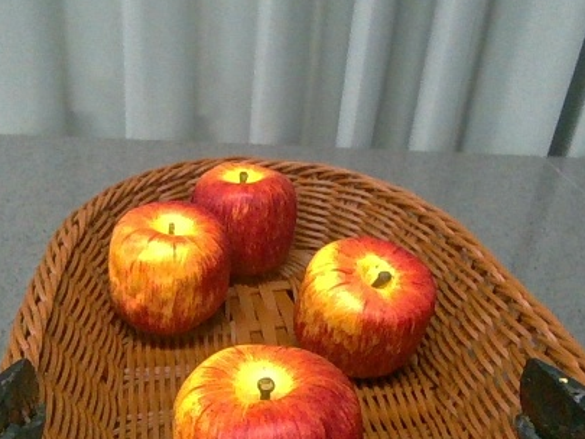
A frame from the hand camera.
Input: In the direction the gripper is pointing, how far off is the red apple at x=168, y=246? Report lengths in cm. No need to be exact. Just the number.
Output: 18
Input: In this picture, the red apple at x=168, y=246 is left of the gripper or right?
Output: left
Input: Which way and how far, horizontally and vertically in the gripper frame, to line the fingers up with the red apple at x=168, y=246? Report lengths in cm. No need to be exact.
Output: left by 3; down by 8
